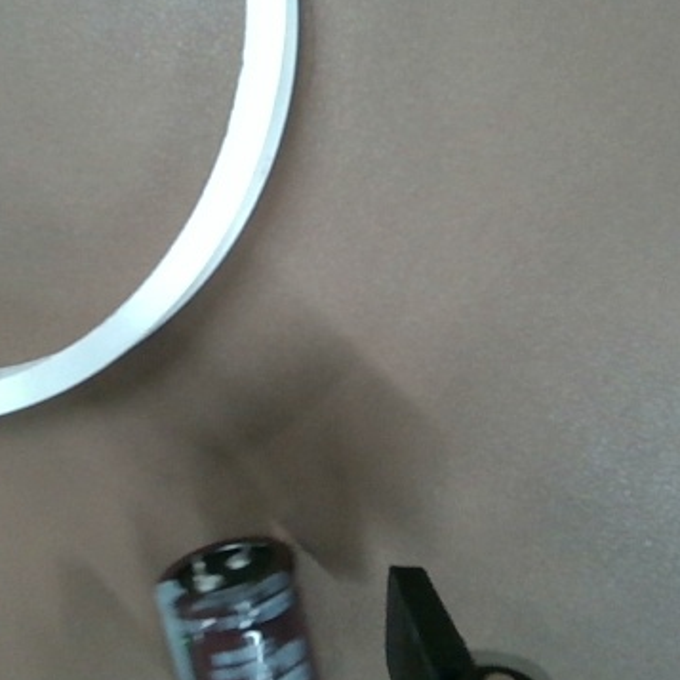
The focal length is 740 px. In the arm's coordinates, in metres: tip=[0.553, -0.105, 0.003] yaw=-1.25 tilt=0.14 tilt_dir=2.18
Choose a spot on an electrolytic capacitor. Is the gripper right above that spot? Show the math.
Electrolytic capacitor: at (252, 665)
Spot straight below the gripper: (186, 610)
Error right in the picture ≈ 0.016 m
Error up in the picture ≈ -0.001 m
Picture right, in the arm's axes = (cos(yaw), sin(yaw)) = (cos(-1.25), sin(-1.25)) = (0.315, -0.949)
Picture up, in the arm's axes = (-sin(yaw), cos(yaw)) = (0.949, 0.315)
Move = error right × picture right + error up × picture up = 0.016 × (0.315, -0.949) + (-0.001) × (0.949, 0.315) = (0.004, -0.015) m
Target = tip + move = (0.553, -0.105) + (0.004, -0.015) = (0.557, -0.120) m
Distance to move = √(0.004² + (-0.015)²) = 0.016 m
Lined up (within 0.02 m)? 0.016 < 0.02, so yes
